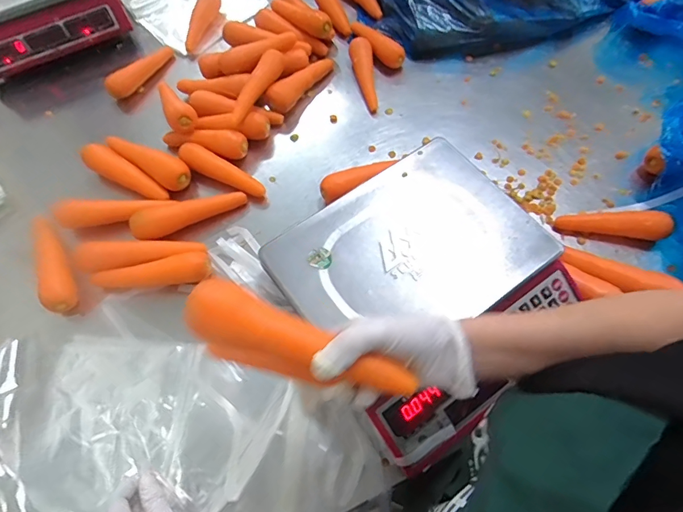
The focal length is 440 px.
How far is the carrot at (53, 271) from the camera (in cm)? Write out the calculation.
Opposite edges: (48, 220), (55, 313)
True size ≈ 13.5 cm
Size in pixels = √((55 - 48)² + (313 - 220)²) = 93 px
Depth = focal length × true size / size in pixels = 440 × 13.5 / 93 = 63.9 cm
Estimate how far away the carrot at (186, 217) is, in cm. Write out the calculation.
Opposite edges: (130, 228), (247, 201)
True size ≈ 18.0 cm
Size in pixels = √((247 - 130)² + (228 - 201)²) = 120 px
Depth = focal length × true size / size in pixels = 440 × 18.0 / 120 = 66.0 cm
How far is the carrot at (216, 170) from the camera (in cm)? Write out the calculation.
Opposite edges: (179, 147), (265, 197)
True size ≈ 15.8 cm
Size in pixels = √((265 - 179)² + (197 - 147)²) = 99 px
Depth = focal length × true size / size in pixels = 440 × 15.8 / 99 = 70.2 cm
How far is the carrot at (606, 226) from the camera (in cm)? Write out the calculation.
Opposite edges: (553, 226), (674, 226)
True size ≈ 17.1 cm
Size in pixels = 674 - 553 = 121 px
Depth = focal length × true size / size in pixels = 440 × 17.1 / 121 = 62.2 cm
